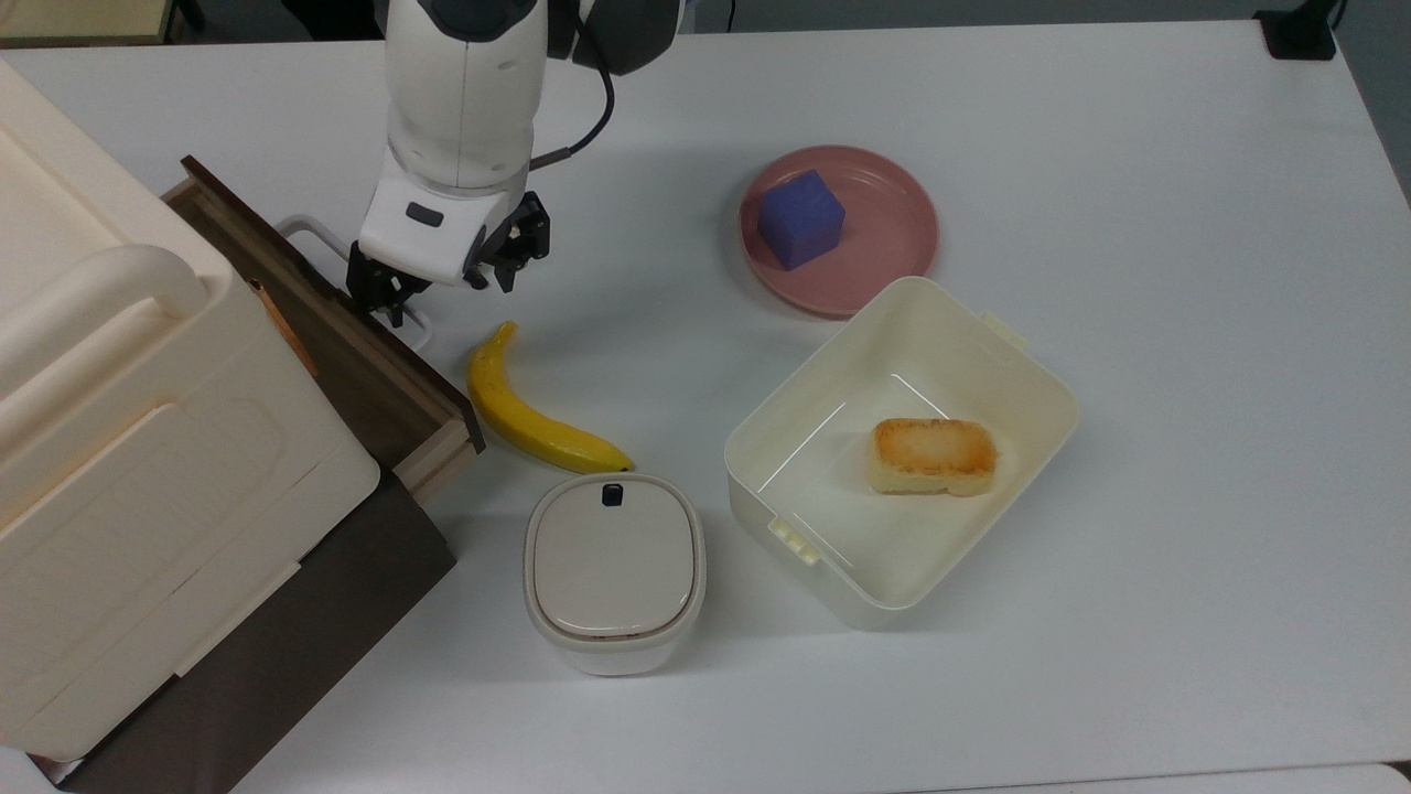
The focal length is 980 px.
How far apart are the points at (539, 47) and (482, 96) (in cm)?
4.0
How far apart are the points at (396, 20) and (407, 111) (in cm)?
5.4
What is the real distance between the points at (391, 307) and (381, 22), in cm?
23.0
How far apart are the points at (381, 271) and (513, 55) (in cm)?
23.9
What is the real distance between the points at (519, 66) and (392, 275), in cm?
27.6
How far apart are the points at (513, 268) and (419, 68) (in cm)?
28.1
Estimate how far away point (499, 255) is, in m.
0.740
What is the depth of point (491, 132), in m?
0.549
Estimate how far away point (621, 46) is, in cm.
59.8
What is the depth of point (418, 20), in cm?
49.0
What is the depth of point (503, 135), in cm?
55.6
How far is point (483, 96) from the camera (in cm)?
52.1
